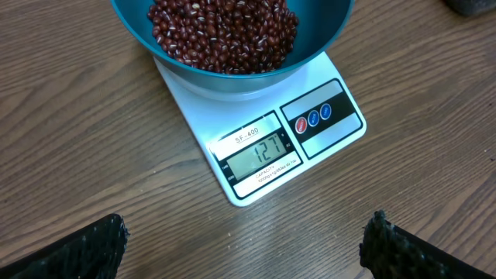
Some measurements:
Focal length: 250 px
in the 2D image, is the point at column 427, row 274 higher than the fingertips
No.

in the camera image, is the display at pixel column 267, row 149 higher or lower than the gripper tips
Higher.

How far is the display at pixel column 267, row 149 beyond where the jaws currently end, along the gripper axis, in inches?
5.0in.

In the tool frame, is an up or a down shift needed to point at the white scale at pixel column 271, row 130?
Down.

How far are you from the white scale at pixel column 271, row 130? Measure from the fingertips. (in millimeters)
141mm.

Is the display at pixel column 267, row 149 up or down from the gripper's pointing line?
Down.

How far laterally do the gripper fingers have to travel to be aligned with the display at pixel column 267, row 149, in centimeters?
1.7cm to the right.

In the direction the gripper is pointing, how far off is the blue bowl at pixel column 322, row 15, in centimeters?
15.8cm.

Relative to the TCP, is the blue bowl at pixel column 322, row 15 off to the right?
Yes.

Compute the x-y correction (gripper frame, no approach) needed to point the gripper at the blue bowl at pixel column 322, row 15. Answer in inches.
2.4in to the right, 2.9in up.

